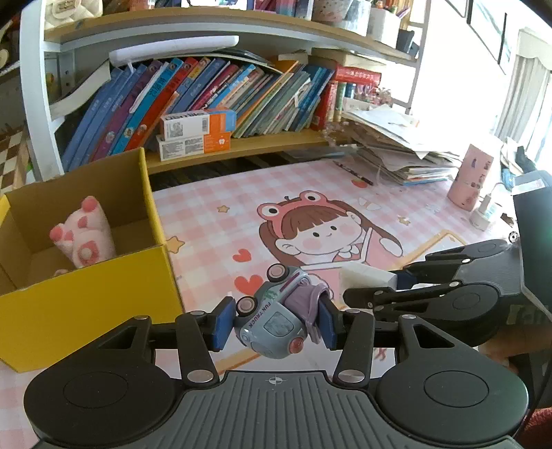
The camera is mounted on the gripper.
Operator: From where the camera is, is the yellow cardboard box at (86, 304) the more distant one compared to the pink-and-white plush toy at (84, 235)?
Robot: no
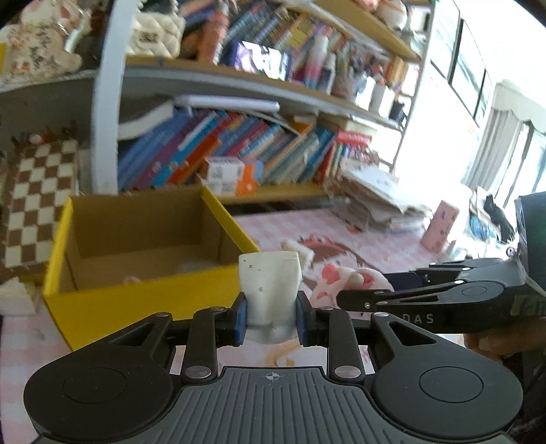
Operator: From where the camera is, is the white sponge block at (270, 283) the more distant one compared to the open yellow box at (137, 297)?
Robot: no
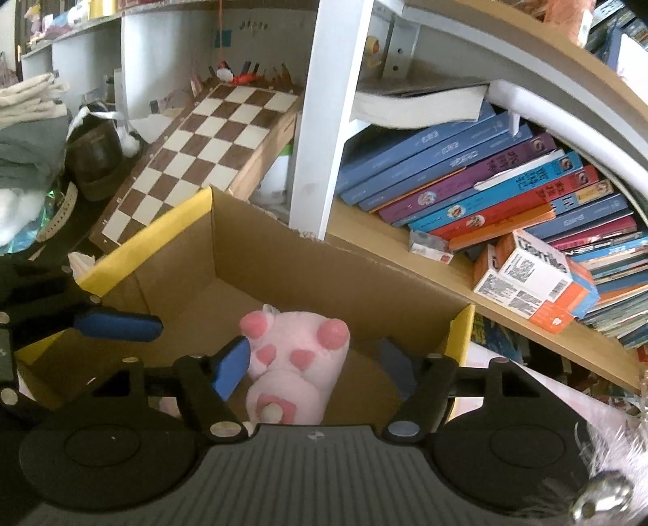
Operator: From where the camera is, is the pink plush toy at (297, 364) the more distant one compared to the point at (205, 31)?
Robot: no
